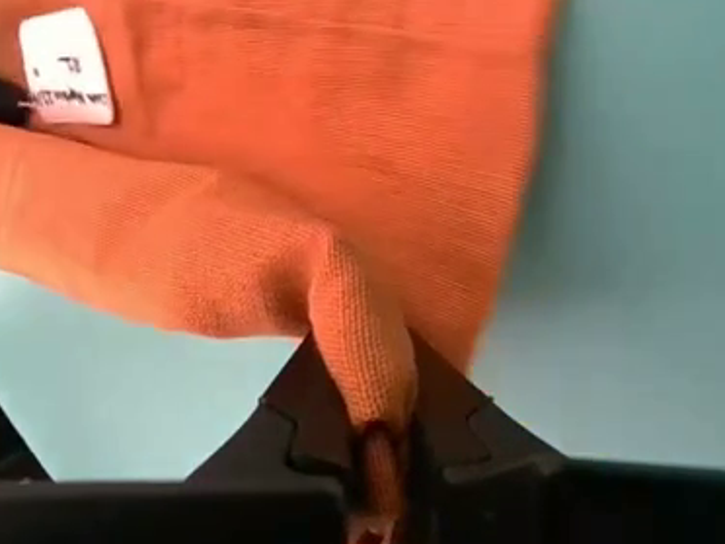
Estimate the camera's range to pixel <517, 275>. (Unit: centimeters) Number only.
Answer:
14.7
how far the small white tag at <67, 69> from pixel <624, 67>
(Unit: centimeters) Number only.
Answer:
17.1
